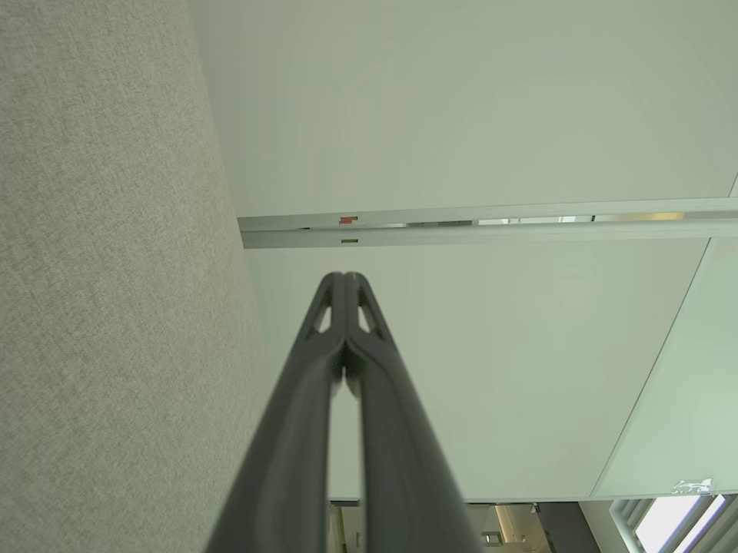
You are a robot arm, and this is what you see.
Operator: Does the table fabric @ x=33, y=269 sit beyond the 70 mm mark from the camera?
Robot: Yes.
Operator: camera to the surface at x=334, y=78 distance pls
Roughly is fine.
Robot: 628 mm.
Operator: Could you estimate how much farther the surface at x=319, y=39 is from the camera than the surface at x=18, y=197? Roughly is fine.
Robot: 455 mm.
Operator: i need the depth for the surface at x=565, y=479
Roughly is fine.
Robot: 1220 mm.
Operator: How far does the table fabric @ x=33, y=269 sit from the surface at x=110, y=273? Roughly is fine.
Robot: 48 mm.
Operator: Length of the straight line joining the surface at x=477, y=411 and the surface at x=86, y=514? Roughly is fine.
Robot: 1009 mm.
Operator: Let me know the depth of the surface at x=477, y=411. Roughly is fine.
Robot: 1056 mm.
